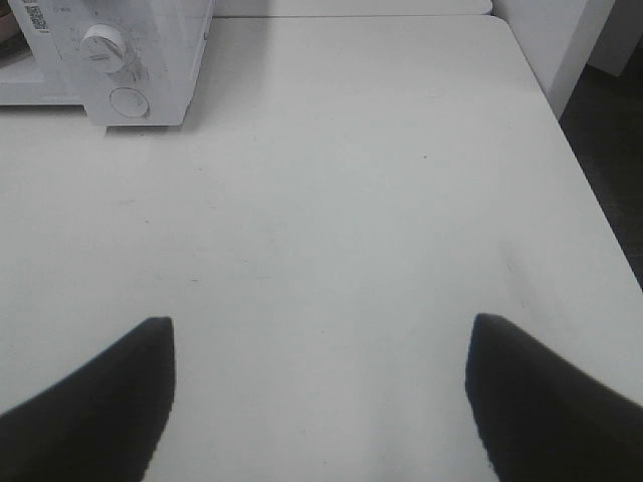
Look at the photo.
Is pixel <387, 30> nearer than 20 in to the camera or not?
no
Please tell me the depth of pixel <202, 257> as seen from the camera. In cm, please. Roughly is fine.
around 43 cm
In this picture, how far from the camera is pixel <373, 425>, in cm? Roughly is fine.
around 34 cm
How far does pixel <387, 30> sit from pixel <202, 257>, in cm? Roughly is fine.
around 41 cm
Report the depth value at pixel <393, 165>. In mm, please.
around 499 mm
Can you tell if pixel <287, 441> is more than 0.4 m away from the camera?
no
